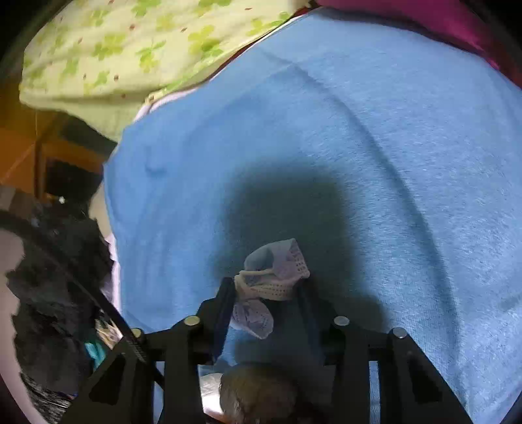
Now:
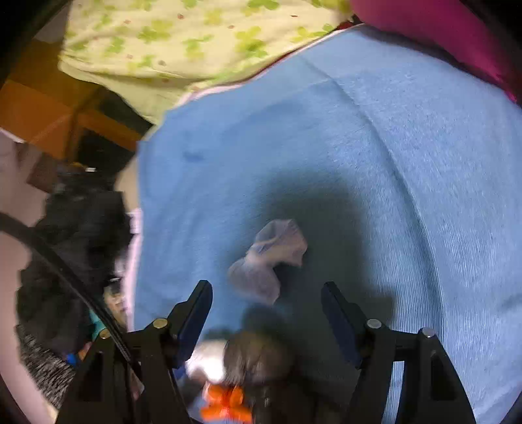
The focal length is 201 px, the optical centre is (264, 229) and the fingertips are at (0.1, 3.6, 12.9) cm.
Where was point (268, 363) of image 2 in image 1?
[270, 399]
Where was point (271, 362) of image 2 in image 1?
[273, 398]
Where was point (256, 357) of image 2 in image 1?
[256, 394]
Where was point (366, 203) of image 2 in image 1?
[354, 203]
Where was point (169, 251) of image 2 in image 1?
[147, 279]
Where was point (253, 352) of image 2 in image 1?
[251, 389]
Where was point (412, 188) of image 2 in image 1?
[407, 177]
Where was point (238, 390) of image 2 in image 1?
out of view
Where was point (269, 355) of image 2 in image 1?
[269, 393]
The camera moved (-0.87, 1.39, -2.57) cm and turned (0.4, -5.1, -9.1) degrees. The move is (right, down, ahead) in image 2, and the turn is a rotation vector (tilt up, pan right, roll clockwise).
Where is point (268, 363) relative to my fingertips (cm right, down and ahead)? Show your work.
Same point in image 1: (270, 399)
Lens distortion: too large to triangulate
Depth ≈ 11.0 cm
Right of the camera ≈ 0.3 cm
Down from the camera ≈ 8.8 cm
Offset = (right, down, depth) - fingertips = (0.3, 8.8, 11.0) - (0.1, 3.6, 12.9) = (0.2, 5.2, -1.9) cm
Between the fingers? no
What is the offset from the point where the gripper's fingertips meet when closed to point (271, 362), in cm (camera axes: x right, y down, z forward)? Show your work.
Same point in image 1: (273, 398)
Lens distortion: too large to triangulate
Depth ≈ 11.1 cm
Right of the camera ≈ 0.5 cm
Down from the camera ≈ 8.7 cm
Offset = (right, down, depth) - fingertips = (0.5, 8.7, 11.1) - (0.1, 3.6, 12.9) = (0.4, 5.1, -1.8) cm
Between the fingers? no
